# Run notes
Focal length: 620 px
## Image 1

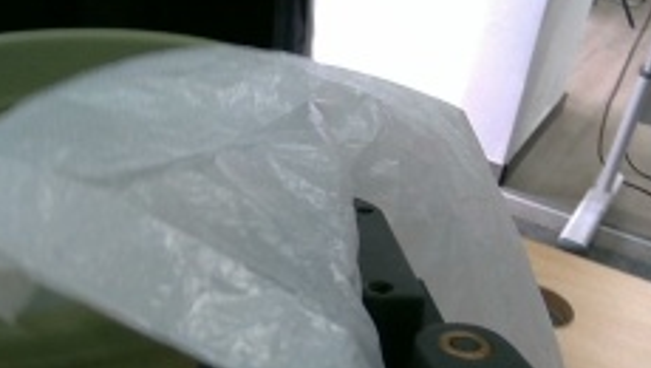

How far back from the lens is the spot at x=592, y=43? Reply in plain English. The spot at x=592, y=43 has a depth from the camera of 3.28 m.
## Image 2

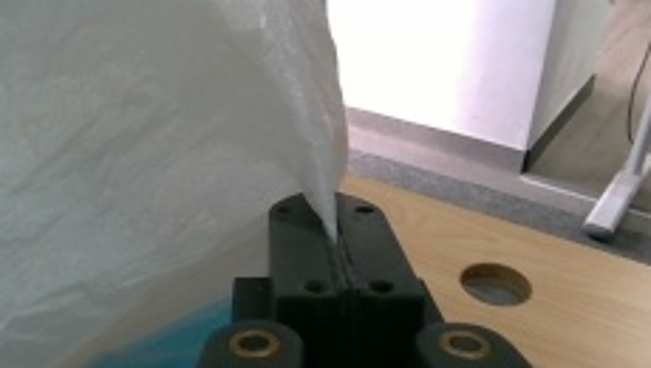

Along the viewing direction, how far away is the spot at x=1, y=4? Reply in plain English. From where the picture was taken, the spot at x=1, y=4 is about 0.13 m away.
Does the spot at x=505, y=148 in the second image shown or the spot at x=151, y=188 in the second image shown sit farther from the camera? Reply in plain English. Comparing the spot at x=505, y=148 in the second image shown with the spot at x=151, y=188 in the second image shown, the object at greater depth is the spot at x=505, y=148 in the second image shown.
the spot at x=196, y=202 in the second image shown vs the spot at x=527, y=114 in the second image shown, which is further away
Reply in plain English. As for the spot at x=196, y=202 in the second image shown and the spot at x=527, y=114 in the second image shown, the farther away is the spot at x=527, y=114 in the second image shown.
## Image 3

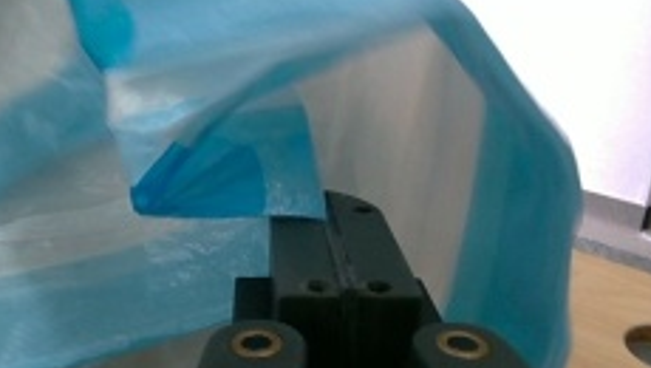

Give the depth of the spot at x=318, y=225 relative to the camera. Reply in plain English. The camera is separated from the spot at x=318, y=225 by 0.10 m.
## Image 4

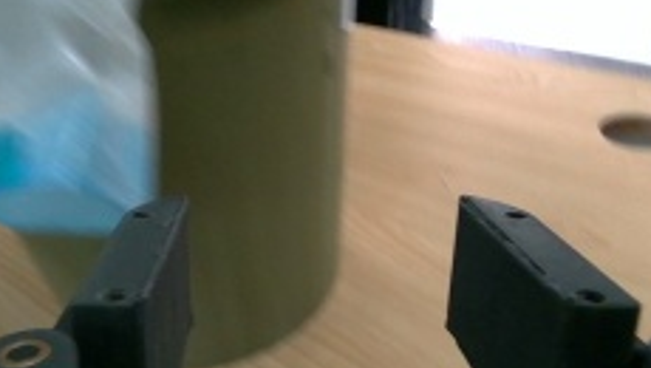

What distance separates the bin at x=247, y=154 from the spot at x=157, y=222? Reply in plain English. A straight line from the bin at x=247, y=154 to the spot at x=157, y=222 would be 0.15 m long.
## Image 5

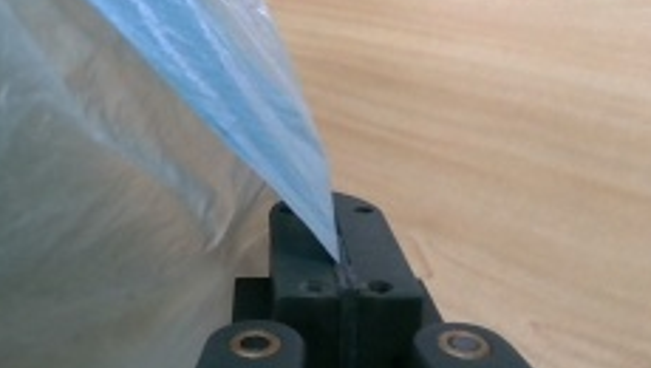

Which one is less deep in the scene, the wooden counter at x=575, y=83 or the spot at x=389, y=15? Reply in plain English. Between the wooden counter at x=575, y=83 and the spot at x=389, y=15, the one more in the foreground is the wooden counter at x=575, y=83.
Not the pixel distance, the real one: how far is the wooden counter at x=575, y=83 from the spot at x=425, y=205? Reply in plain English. The direct distance between the wooden counter at x=575, y=83 and the spot at x=425, y=205 works out to 0.09 m.
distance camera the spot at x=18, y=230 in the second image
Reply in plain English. From where the picture was taken, the spot at x=18, y=230 in the second image is about 0.11 m away.
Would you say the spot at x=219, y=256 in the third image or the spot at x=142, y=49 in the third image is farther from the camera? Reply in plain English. Between the spot at x=219, y=256 in the third image and the spot at x=142, y=49 in the third image, the one lying at greater depth is the spot at x=219, y=256 in the third image.
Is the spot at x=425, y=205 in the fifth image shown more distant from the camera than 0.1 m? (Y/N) Y.
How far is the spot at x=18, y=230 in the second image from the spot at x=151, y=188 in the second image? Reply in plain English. Between the spot at x=18, y=230 in the second image and the spot at x=151, y=188 in the second image, the distance is 0.03 m.
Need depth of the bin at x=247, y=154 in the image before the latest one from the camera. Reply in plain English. The depth of the bin at x=247, y=154 in the image before the latest one is 0.24 m.
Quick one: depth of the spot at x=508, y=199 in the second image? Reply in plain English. The camera is separated from the spot at x=508, y=199 in the second image by 1.75 m.
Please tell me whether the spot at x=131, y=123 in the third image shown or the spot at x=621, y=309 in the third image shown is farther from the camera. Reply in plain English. Depth comparison of the spot at x=131, y=123 in the third image shown and the spot at x=621, y=309 in the third image shown: the farther is the spot at x=621, y=309 in the third image shown.
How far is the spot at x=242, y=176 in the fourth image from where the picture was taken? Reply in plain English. The spot at x=242, y=176 in the fourth image is at a depth of 0.24 m.
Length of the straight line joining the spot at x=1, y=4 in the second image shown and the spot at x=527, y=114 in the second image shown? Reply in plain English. The spot at x=1, y=4 in the second image shown and the spot at x=527, y=114 in the second image shown are 1.79 m apart.
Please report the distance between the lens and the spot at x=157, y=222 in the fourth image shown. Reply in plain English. The z-distance from the camera to the spot at x=157, y=222 in the fourth image shown is 0.09 m.
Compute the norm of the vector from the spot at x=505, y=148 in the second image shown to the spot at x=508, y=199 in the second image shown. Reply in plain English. The 3D distance between the spot at x=505, y=148 in the second image shown and the spot at x=508, y=199 in the second image shown comes to 0.18 m.
